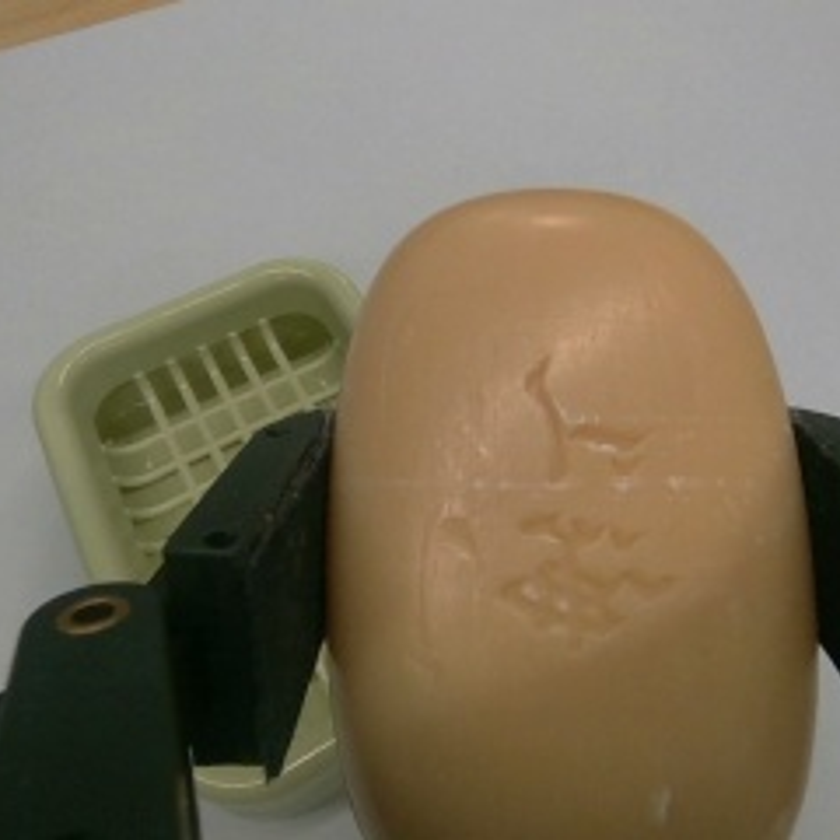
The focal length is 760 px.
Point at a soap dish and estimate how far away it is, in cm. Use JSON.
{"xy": [166, 386], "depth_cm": 20.1}
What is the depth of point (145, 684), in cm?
5.8
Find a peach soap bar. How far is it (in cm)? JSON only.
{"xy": [575, 593], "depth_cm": 7.4}
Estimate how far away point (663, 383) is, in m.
0.082
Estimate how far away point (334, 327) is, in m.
0.204
